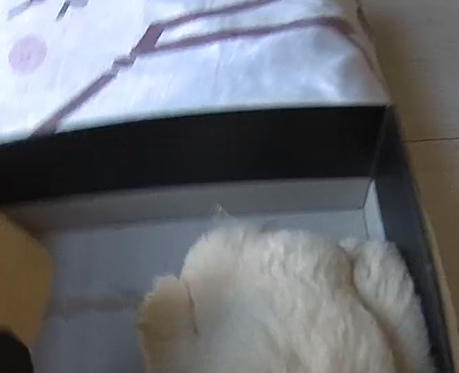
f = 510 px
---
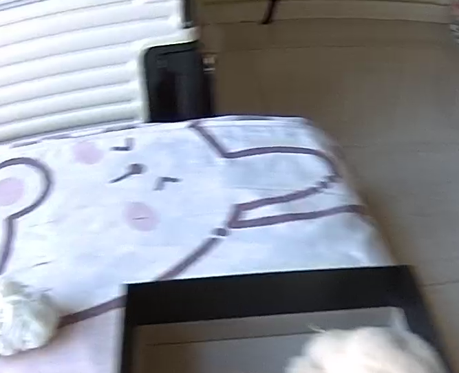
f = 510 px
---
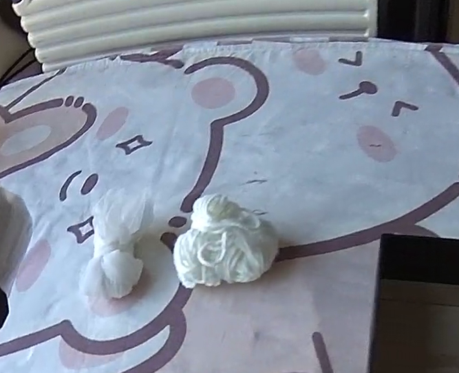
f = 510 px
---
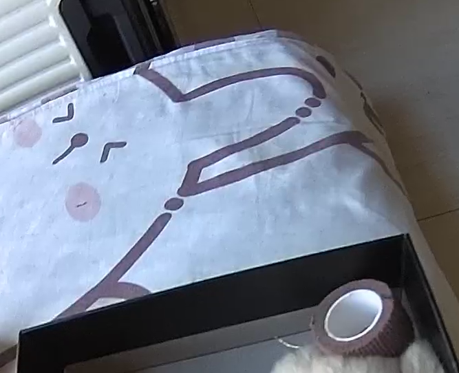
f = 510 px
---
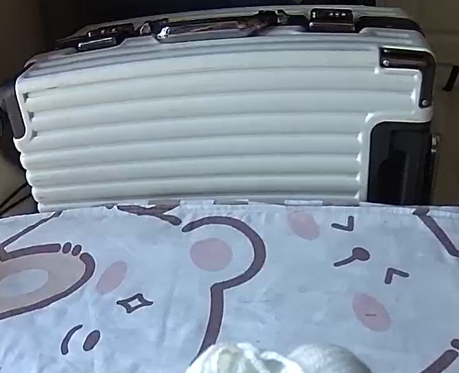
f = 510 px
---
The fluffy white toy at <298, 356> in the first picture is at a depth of eleven centimetres.
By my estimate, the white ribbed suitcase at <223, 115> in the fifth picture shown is fifty-four centimetres from the camera.
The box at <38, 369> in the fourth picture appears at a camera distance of twenty-four centimetres.
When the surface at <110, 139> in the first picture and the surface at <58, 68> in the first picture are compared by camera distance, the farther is the surface at <58, 68> in the first picture.
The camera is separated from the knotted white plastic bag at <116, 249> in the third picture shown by thirty-six centimetres.
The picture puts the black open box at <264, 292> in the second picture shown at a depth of thirty-four centimetres.
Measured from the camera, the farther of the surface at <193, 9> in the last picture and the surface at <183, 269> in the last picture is the surface at <193, 9> in the last picture.
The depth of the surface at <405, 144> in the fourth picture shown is fifty-eight centimetres.
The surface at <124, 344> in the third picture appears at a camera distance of thirty-four centimetres.
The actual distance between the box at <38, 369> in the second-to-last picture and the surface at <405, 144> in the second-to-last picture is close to forty-eight centimetres.
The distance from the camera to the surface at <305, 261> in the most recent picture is fifty centimetres.
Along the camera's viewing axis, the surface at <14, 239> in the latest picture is sixty centimetres out.
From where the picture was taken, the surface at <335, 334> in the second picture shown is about thirty-two centimetres away.
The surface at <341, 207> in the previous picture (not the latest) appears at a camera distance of thirty-two centimetres.
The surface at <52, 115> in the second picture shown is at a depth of sixty centimetres.
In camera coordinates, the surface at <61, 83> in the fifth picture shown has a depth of fifty-five centimetres.
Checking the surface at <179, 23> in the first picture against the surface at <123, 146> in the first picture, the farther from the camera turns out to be the surface at <179, 23> in the first picture.
